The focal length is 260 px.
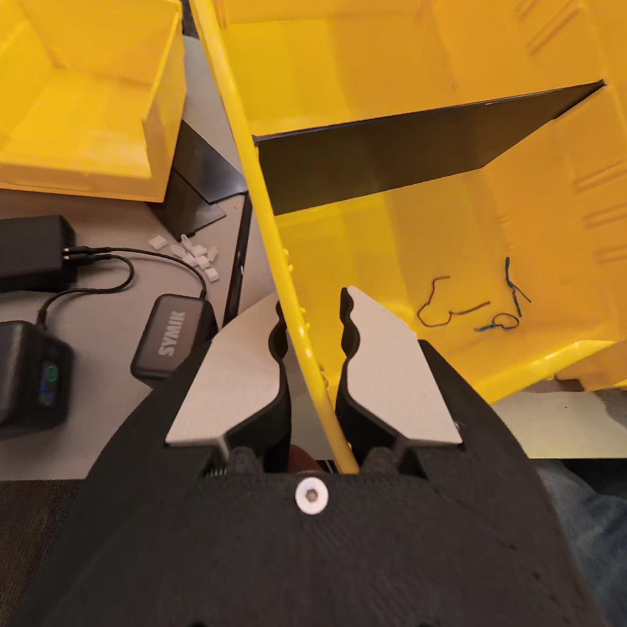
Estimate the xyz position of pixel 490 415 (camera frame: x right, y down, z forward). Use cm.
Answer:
(4.5, 2.6, 6.8)

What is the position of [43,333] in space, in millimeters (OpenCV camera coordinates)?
(-214, 16, 209)

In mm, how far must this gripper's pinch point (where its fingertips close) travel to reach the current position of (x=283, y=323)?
44

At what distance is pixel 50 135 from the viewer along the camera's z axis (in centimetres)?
34.3

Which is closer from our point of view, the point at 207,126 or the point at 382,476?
the point at 382,476

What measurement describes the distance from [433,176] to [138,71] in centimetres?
51.1

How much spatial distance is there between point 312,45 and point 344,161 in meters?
0.115

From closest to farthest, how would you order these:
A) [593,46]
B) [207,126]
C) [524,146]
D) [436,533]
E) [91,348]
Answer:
[436,533], [593,46], [524,146], [91,348], [207,126]

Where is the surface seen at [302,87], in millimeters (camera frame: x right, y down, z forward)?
(-8, -154, 179)

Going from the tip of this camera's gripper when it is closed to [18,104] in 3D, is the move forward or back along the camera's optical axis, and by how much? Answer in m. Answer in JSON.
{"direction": "forward", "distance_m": 0.196}

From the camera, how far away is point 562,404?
32.5 cm

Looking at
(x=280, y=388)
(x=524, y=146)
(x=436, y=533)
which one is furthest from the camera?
(x=524, y=146)

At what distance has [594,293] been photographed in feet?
0.567

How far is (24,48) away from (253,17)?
1.385ft

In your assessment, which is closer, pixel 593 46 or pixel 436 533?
pixel 436 533

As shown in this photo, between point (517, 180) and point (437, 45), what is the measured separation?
0.120 metres

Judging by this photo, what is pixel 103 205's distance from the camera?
317 millimetres

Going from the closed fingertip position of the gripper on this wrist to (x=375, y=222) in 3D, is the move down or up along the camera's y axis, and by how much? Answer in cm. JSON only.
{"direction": "up", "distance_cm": 5.4}

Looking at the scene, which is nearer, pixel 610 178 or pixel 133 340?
pixel 610 178

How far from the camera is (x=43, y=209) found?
0.297 metres

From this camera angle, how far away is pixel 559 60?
0.155 metres

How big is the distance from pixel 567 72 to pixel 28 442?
449mm

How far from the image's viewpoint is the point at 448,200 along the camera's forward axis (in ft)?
0.644

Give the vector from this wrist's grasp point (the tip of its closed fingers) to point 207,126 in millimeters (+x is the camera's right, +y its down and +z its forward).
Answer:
(-168, -286, 275)

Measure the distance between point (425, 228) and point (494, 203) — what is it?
6.2 centimetres

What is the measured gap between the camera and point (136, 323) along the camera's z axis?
26.6cm

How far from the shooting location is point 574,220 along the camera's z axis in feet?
0.553
